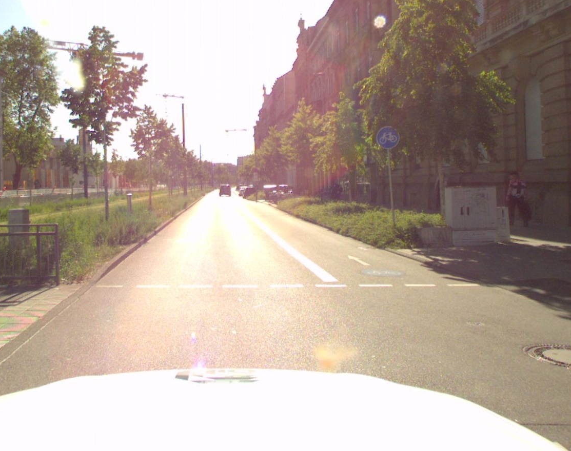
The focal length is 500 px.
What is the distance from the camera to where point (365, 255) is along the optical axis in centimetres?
1165

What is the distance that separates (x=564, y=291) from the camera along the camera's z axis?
785 cm

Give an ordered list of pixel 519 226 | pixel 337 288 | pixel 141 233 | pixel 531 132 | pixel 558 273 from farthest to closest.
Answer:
pixel 531 132
pixel 519 226
pixel 141 233
pixel 558 273
pixel 337 288

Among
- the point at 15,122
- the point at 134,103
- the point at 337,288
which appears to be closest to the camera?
the point at 337,288

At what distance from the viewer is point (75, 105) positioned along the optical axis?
13.2 metres

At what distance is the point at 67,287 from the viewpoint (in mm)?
7308

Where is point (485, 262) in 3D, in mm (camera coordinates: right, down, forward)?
(3655, 650, 10248)

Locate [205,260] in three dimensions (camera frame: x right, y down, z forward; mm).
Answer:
(-1766, 720, 10482)

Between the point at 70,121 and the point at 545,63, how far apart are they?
14946 millimetres

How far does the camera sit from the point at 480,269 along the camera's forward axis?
9627 millimetres

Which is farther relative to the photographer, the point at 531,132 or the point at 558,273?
the point at 531,132

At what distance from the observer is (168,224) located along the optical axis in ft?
64.5

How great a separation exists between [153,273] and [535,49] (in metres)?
14.8

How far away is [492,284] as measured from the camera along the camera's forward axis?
8443 mm

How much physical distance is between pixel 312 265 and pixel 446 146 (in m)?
5.75

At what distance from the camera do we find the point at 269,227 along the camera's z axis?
1950 cm

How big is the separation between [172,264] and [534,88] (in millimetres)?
14676

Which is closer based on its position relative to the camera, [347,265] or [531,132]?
[347,265]

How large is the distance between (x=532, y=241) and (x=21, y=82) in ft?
188

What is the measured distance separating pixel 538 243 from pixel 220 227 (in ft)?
33.4

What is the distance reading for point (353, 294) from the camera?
737 cm

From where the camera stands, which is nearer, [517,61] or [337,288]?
[337,288]

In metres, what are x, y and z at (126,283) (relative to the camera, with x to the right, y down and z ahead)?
(-2.64, 0.93, 7.91)
